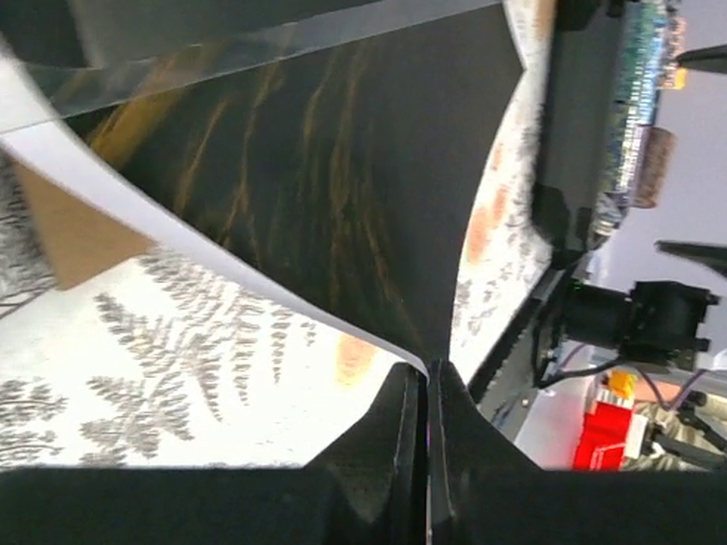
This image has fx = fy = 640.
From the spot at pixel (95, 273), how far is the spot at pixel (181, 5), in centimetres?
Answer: Close to 6.9 centimetres.
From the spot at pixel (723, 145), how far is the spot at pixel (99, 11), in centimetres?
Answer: Close to 86.2 centimetres.
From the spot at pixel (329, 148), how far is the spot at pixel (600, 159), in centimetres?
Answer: Close to 30.3 centimetres.
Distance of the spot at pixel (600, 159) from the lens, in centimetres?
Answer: Depth: 46.0 centimetres.
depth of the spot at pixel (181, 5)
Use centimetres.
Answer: Roughly 12.1 centimetres.
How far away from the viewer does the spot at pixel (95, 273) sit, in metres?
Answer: Roughly 0.159 metres from the viewpoint.
